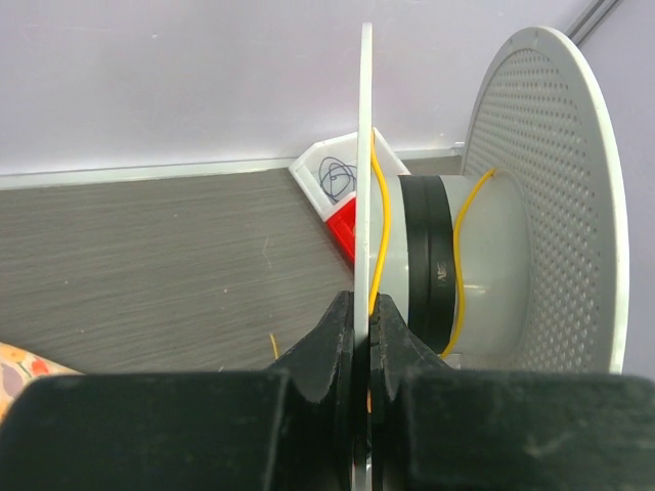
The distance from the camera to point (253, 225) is 74 cm.
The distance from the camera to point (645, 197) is 71 cm.
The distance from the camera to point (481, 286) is 16 cm.
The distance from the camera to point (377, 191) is 17 cm.
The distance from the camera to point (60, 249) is 63 cm.
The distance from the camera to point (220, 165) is 79 cm.
